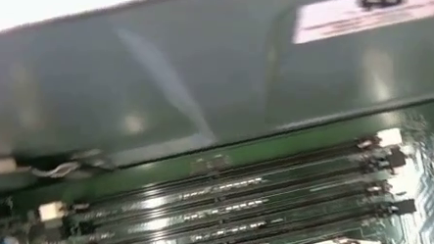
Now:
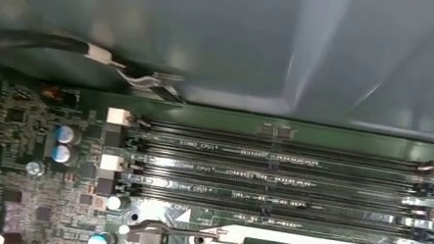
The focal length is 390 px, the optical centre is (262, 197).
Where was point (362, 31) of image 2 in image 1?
[209, 71]
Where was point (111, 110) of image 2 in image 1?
[42, 208]
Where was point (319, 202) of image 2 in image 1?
[277, 215]
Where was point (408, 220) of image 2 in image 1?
[368, 200]
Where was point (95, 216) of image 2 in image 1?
out of view
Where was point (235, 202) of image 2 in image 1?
out of view
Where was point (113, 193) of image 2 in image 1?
out of view
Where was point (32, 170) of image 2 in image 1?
out of view
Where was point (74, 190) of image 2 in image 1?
out of view
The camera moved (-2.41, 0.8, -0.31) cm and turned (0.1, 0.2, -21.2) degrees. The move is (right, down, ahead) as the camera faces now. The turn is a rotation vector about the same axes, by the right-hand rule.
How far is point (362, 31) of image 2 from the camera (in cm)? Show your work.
Match in image 1: (209, 71)
Lens distortion: small
Corrected for the turn = (209, 71) rotated by (-0.1, -0.2, 21.2) degrees = (257, 61)
Parallax in x = 257 - 362 = -105 px
Pixels from centre = 257 - 262 = -5 px
Depth = (focal length * move right - pixels from centre * move ahead) / parallax = (390 * (-2.41) - (-5) * (-0.31)) / (-105) = (-939.9 - 1.55) / (-105) = -941.45 / (-105) = 9.0 cm
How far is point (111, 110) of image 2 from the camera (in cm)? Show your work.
Match in image 1: (42, 208)
Lens distortion: small
Corrected for the turn = (42, 208) rotated by (-0.1, -0.2, 21.2) degrees = (51, 128)
Parallax in x = 51 - 111 = -60 px
Pixels from centre = 51 - 262 = -211 px
Depth = (focal length * move right - pixels from centre * move ahead) / parallax = (390 * (-2.41) - (-211) * (-0.31)) / (-60) = (-939.9 - 65.41) / (-60) = -1005.31 / (-60) = 16.8 cm
